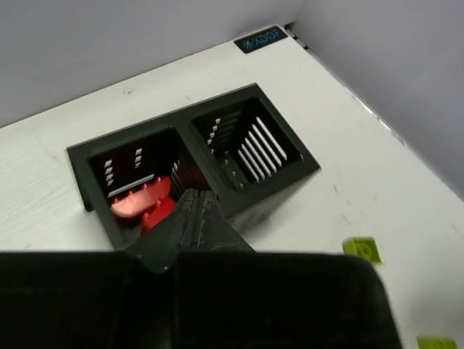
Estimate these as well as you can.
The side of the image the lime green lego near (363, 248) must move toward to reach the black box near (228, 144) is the left.
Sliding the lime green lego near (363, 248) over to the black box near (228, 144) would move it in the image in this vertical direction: up.
